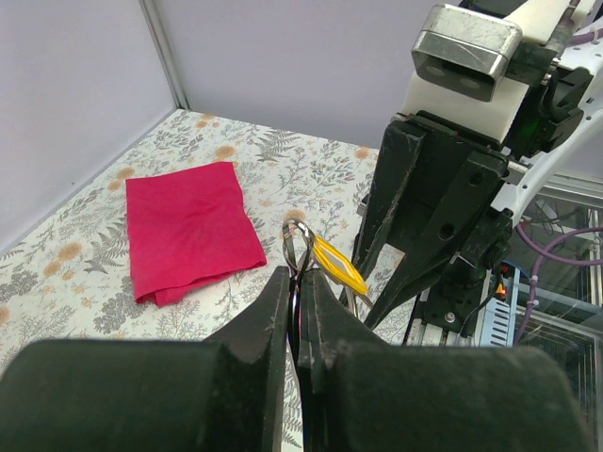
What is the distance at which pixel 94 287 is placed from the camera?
1.967ft

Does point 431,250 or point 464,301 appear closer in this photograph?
point 431,250

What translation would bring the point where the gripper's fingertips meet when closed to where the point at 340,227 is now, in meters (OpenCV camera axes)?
(0.069, -0.025, 0.498)

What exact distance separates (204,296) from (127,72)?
58.2cm

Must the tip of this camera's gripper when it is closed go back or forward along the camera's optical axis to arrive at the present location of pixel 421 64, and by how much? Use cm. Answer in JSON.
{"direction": "forward", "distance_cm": 2.0}

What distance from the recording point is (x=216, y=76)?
0.892 meters

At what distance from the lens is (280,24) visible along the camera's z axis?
733mm

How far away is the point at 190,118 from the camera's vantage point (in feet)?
3.022

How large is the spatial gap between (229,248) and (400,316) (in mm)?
292

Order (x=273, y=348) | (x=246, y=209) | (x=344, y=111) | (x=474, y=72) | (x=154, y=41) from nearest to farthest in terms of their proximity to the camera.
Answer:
(x=273, y=348) → (x=474, y=72) → (x=246, y=209) → (x=344, y=111) → (x=154, y=41)

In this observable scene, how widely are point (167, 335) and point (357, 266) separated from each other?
0.411m

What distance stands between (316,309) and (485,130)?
147mm

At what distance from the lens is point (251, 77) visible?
0.852 meters

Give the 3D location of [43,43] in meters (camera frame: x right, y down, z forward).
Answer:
(-0.470, -0.339, 0.655)

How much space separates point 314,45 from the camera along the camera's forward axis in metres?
0.735

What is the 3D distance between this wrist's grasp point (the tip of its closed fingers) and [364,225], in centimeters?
8.5

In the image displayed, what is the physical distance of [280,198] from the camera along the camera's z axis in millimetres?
706

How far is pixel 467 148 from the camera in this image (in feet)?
0.618

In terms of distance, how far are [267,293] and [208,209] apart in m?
0.590

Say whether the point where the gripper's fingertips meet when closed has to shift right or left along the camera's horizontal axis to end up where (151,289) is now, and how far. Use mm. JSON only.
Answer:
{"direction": "left", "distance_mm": 229}

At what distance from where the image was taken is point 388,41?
67.1 cm

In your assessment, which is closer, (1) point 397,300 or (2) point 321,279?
(2) point 321,279

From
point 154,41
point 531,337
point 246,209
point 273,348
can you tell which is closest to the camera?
point 273,348

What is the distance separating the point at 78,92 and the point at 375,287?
0.699 meters

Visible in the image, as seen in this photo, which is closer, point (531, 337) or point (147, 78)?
point (531, 337)

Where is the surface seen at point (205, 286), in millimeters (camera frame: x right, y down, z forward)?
(-156, 89, 585)

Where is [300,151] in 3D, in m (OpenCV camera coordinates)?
(-0.008, -0.174, 0.800)
